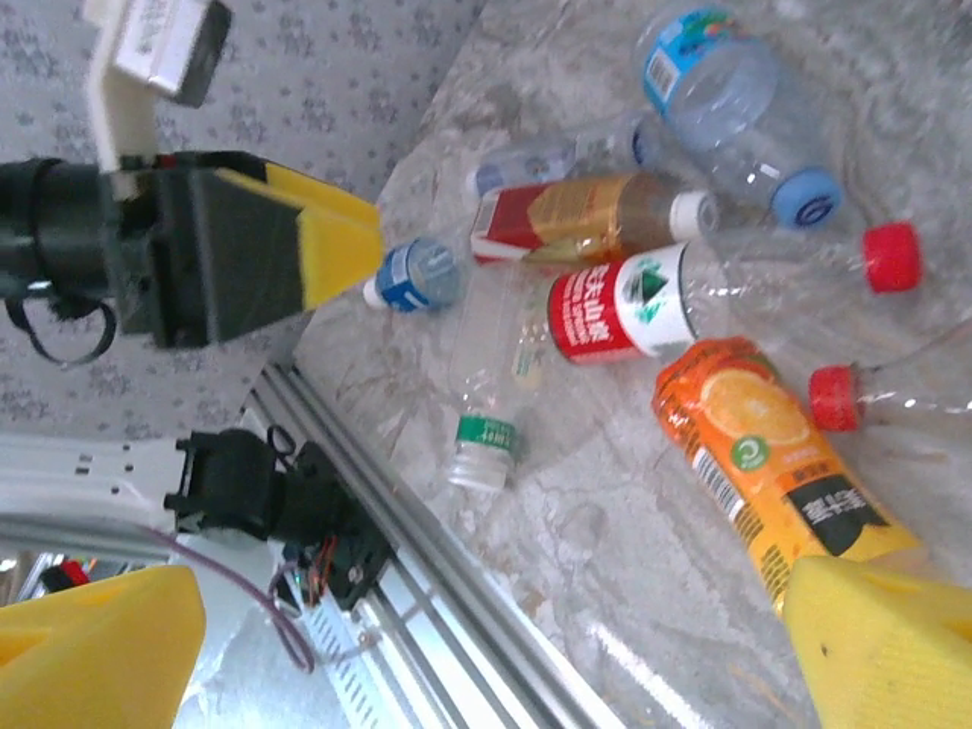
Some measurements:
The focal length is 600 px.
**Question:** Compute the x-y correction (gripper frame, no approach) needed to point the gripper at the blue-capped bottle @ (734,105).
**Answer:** 14.2 centimetres to the right, then 6.3 centimetres up

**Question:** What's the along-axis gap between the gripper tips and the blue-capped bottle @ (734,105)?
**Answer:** 30.0 centimetres

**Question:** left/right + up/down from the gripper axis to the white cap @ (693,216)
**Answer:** 12.1 centimetres to the right, then 0.3 centimetres up

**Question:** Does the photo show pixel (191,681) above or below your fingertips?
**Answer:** below

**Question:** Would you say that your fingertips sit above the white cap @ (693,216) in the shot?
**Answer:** no

